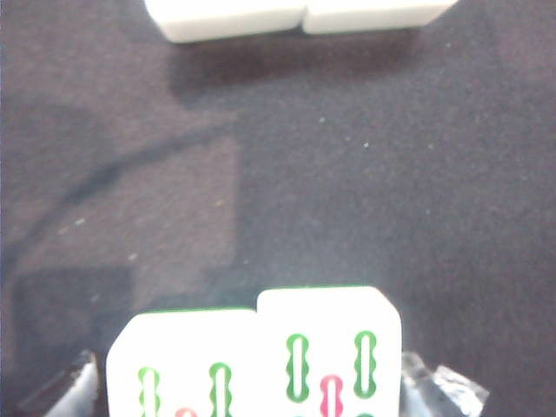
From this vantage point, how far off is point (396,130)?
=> It's 109mm away.
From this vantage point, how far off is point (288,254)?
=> It's 110mm away.
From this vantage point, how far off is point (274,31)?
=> It's 99mm away.
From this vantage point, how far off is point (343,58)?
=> It's 105mm away.
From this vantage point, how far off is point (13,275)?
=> It's 105mm away.
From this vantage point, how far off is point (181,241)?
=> It's 108mm away.
